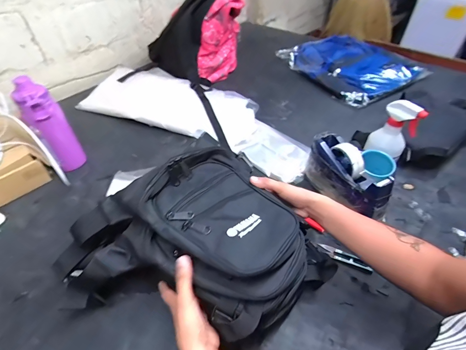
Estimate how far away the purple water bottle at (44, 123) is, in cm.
63.7
